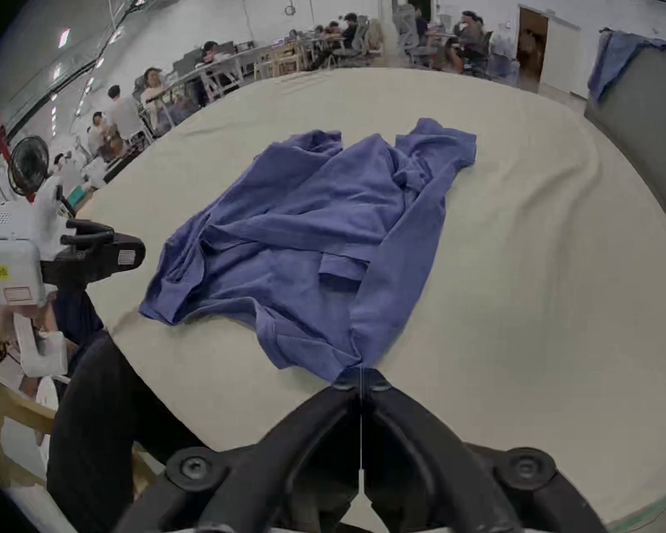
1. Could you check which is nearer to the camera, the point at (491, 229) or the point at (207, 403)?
point at (207, 403)
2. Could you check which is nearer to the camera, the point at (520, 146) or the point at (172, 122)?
point at (520, 146)
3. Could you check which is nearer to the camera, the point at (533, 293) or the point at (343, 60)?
point at (533, 293)
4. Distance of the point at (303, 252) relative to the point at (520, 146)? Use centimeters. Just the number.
47.2
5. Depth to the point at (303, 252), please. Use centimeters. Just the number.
25.9
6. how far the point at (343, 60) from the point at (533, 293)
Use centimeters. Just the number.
534.2
